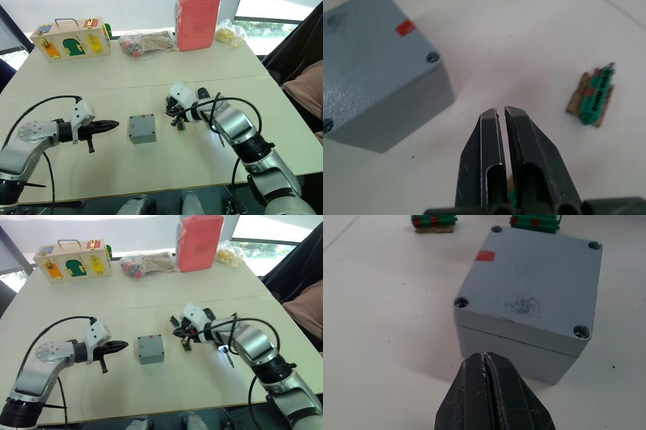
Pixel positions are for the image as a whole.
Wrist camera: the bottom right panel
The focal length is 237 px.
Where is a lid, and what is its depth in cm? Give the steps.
Location: (535, 289)
Endpoints: (471, 270), (595, 302)
Size in pixels = √((595 - 471)² + (302 - 270)²) = 128 px
True size ≈ 6.9 cm
Distance = focal length × true size / size in pixels = 237 × 6.9 / 128 = 12.8 cm
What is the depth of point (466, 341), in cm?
14.8
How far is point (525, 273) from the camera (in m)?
0.133
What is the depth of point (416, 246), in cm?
24.2
